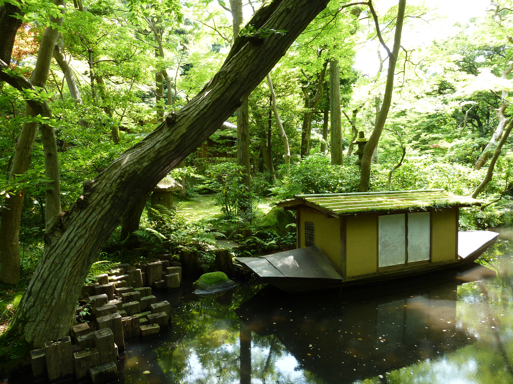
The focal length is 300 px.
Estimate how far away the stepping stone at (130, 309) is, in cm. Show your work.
Endpoints: (122, 309), (140, 305)
Real span ~ 32.9 cm
Span in the image = sqrt((140 - 122)**2 + (309 - 305)**2) = 18 px
Depth = focal length * real span / span in the image = 300 * 32.9 / 18 = 548.3 cm
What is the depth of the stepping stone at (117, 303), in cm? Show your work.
Endpoints: (108, 303), (122, 303)
Real span ~ 25.6 cm
Span in the image = 122 - 108 = 14 px
Depth = focal length * real span / span in the image = 300 * 25.6 / 14 = 548.6 cm
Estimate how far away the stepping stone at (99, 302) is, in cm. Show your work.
Endpoints: (91, 302), (107, 297)
Real span ~ 30.4 cm
Span in the image = sqrt((107 - 91)**2 + (302 - 297)**2) = 17 px
Depth = focal length * real span / span in the image = 300 * 30.4 / 17 = 536.5 cm
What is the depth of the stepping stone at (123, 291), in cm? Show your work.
Endpoints: (115, 292), (133, 287)
Real span ~ 37.9 cm
Span in the image = sqrt((133 - 115)**2 + (292 - 287)**2) = 19 px
Depth = focal length * real span / span in the image = 300 * 37.9 / 19 = 598.4 cm
